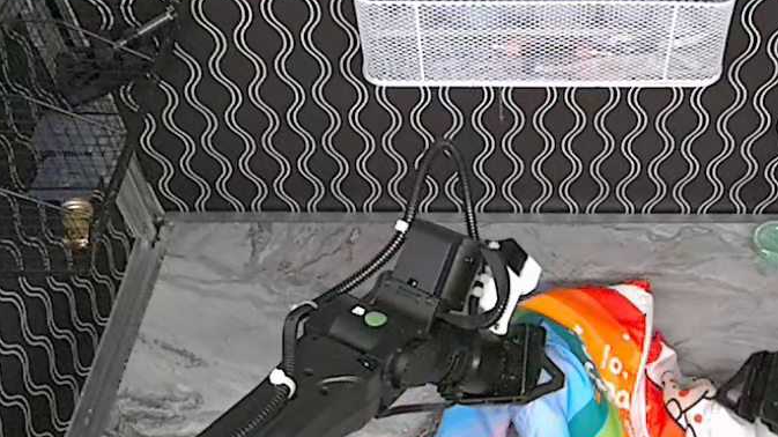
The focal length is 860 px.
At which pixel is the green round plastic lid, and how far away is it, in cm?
(777, 238), 118.2 cm
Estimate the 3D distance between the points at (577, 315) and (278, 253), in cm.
44.9
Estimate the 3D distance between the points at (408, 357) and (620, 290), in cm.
47.1
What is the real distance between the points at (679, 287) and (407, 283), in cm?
57.9
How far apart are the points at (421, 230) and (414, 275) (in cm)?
3.5
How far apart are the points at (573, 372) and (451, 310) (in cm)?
18.9
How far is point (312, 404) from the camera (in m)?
0.55
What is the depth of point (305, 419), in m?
0.54
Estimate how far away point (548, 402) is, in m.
0.80
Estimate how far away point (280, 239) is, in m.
1.20
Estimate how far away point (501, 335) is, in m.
0.74
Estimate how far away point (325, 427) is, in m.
0.56
